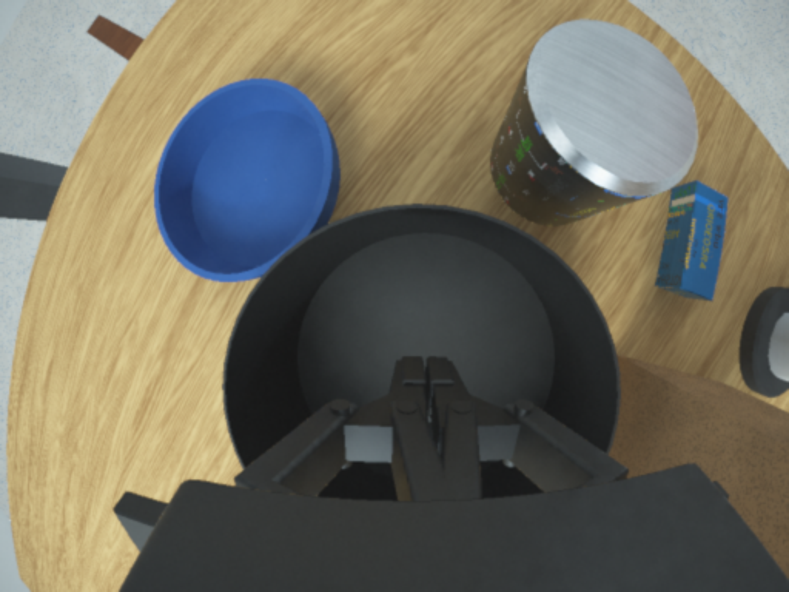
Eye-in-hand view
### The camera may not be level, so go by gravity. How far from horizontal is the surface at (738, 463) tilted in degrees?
90

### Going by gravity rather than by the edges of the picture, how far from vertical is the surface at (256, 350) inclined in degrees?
0

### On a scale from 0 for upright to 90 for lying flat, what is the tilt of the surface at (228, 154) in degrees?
90

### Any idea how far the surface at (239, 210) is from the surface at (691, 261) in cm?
28.9

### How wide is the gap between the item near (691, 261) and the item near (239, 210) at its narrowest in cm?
21.1

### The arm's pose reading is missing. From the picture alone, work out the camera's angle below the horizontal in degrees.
82

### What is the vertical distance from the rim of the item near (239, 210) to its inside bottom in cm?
3.2

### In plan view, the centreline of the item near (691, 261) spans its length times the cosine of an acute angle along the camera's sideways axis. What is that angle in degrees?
75

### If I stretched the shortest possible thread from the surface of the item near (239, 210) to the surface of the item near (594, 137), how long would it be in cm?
8.8

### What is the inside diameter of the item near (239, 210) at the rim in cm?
11.7

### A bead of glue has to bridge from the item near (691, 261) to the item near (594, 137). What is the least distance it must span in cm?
5.7

